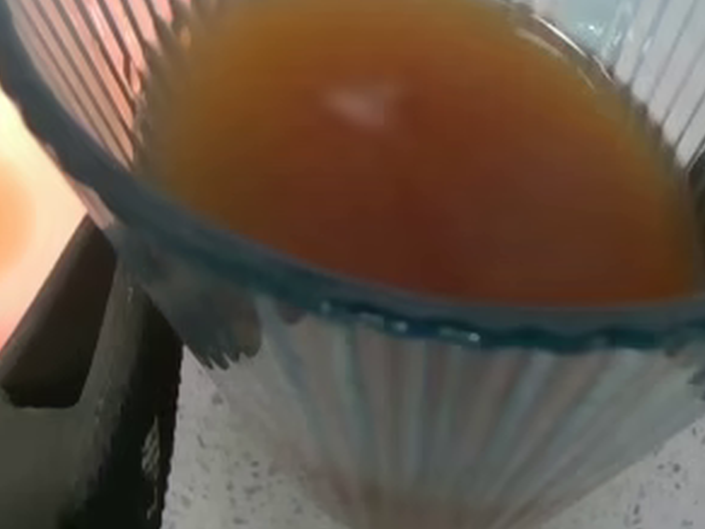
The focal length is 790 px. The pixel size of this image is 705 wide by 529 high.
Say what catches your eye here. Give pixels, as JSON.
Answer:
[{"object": "ribbed cup", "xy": [517, 368]}]

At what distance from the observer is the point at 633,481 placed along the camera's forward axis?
0.280m

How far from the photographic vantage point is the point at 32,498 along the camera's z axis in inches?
2.80

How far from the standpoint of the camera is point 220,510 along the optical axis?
0.239 metres

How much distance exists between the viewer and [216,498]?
0.240 metres

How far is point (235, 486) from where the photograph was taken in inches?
9.54

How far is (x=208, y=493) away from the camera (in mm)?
240

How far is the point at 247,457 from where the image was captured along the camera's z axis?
0.246 m

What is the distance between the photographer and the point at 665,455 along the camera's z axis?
0.287m
